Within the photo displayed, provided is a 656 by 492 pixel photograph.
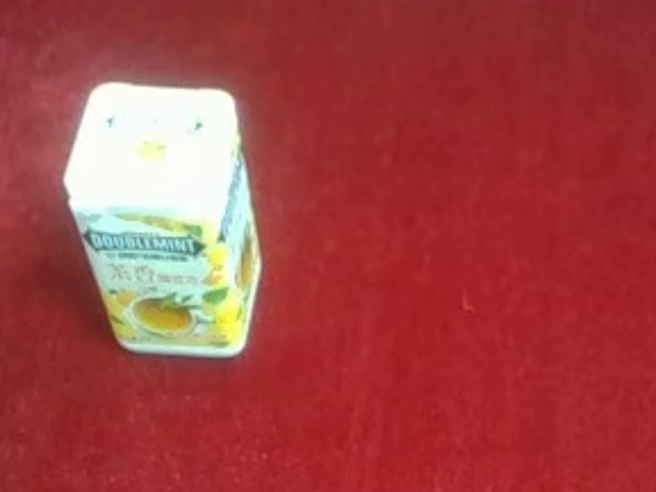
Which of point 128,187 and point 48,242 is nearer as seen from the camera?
point 128,187

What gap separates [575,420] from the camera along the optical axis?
0.410m

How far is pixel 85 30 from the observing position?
522 mm

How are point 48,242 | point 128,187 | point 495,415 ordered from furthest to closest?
point 48,242 → point 495,415 → point 128,187

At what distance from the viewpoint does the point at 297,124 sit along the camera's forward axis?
489mm

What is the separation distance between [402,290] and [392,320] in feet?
0.038

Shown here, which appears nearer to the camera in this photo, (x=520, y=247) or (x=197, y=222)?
(x=197, y=222)

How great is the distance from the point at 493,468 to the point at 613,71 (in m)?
0.166

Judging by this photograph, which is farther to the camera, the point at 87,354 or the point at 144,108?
the point at 87,354

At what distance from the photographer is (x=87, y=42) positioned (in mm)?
518

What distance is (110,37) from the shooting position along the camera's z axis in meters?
0.519

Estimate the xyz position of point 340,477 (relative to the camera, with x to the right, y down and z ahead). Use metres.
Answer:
(0.004, 0.067, 0.402)

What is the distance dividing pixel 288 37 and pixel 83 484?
0.190 m

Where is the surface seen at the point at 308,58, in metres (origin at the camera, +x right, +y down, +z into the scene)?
(-0.007, -0.066, 0.508)

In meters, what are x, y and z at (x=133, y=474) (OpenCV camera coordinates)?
(-0.057, 0.067, 0.406)

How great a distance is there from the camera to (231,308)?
0.409 metres

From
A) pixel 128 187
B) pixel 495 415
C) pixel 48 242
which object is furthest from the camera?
pixel 48 242

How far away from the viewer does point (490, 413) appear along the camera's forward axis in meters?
0.413

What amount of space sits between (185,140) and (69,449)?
0.101 meters

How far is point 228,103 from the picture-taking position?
0.390 m

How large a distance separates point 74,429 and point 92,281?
0.182 feet

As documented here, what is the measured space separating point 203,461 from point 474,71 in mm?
178

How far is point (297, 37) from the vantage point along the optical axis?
51.4cm
